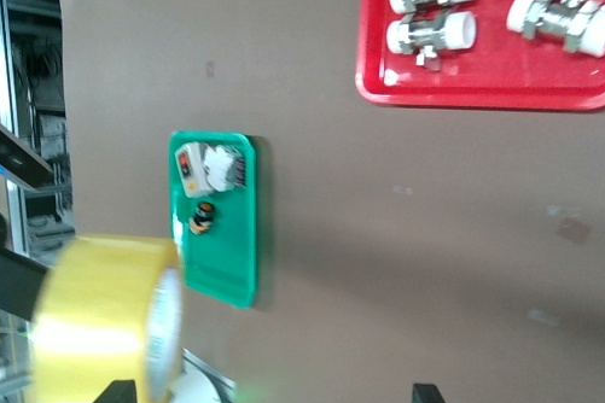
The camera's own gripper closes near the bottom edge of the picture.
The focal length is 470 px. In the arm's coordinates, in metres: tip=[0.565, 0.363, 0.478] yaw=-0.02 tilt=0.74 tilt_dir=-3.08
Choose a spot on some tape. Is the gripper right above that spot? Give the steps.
Tape: pixel (106, 331)
Going straight down, the gripper lands at: (586, 218)
Offset right in the picture ~ -0.109 m
Offset up in the picture ~ -0.002 m
Picture right, in the arm's axes = (cos(yaw), sin(yaw)) = (cos(-0.02), sin(-0.02)) = (1.000, -0.020)
Picture up, in the arm's axes = (-sin(yaw), cos(yaw)) = (0.020, 1.000)
Move = offset right * picture right + offset up * picture up = -0.109 * (1.000, -0.020) + (-0.002) * (0.020, 1.000) = (-0.109, 0.000) m
New position = tip + move = (0.565, 0.363) + (-0.109, 0.000) = (0.456, 0.363) m
Length of the move = sqrt((-0.109)**2 + 0.000**2) = 0.109 m
Lined up (within 0.02 m)? 0.109 >= 0.02, so no
